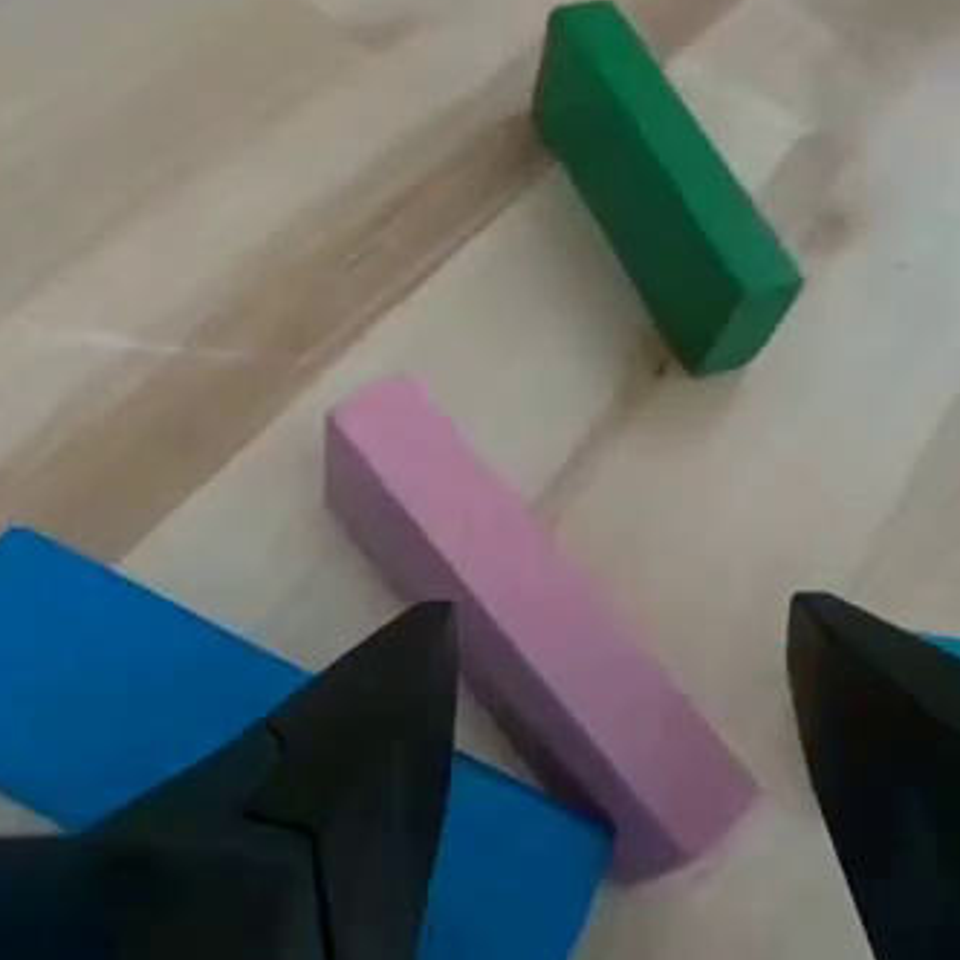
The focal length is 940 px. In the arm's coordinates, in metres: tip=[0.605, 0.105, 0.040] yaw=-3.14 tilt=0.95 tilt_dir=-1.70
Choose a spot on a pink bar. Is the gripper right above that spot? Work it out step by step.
Pink bar: pixel (507, 620)
Where the gripper would land: (599, 661)
Offset right in the picture: about -0.012 m
Offset up in the picture: about 0.005 m
Picture right, in the arm's axes = (cos(yaw), sin(yaw)) = (cos(-3.14), sin(-3.14)) = (-1.000, -0.002)
Picture up, in the arm's axes = (-sin(yaw), cos(yaw)) = (0.002, -1.000)
Move = offset right * picture right + offset up * picture up = -0.012 * (-1.000, -0.002) + 0.005 * (0.002, -1.000) = (0.012, -0.005) m
New position = tip + move = (0.605, 0.105) + (0.012, -0.005) = (0.617, 0.100) m
Distance to move = sqrt(0.012^2 + (-0.005)^2) = 0.013 m
Lined up (within 0.02 m)? 0.013 < 0.02, so yes
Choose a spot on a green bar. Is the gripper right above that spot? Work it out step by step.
Green bar: pixel (666, 189)
Where the gripper would land: (599, 661)
Offset right in the picture: about 0.014 m
Offset up in the picture: about 0.088 m
Picture right, in the arm's axes = (cos(yaw), sin(yaw)) = (cos(-3.14), sin(-3.14)) = (-1.000, -0.002)
Picture up, in the arm's axes = (-sin(yaw), cos(yaw)) = (0.002, -1.000)
Move = offset right * picture right + offset up * picture up = 0.014 * (-1.000, -0.002) + 0.088 * (0.002, -1.000) = (-0.014, -0.088) m
New position = tip + move = (0.605, 0.105) + (-0.014, -0.088) = (0.591, 0.017) m
Distance to move = sqrt((-0.014)^2 + (-0.088)^2) = 0.089 m
Lined up (within 0.02 m)? 0.089 >= 0.02, so no
